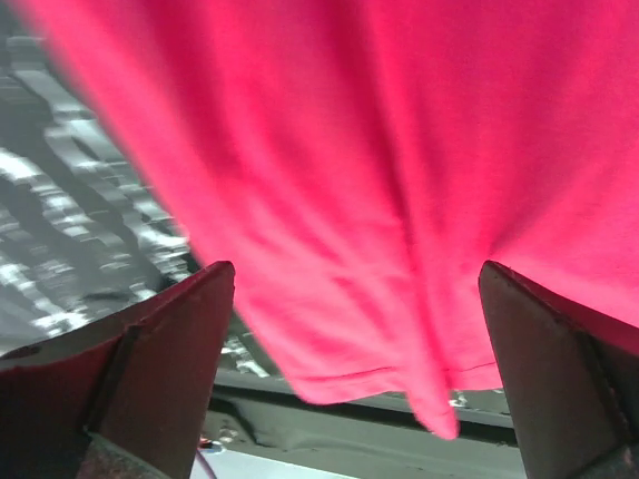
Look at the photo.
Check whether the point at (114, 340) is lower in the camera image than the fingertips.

yes

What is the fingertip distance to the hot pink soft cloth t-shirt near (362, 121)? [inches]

2.0

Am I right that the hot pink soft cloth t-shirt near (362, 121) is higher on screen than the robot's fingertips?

yes

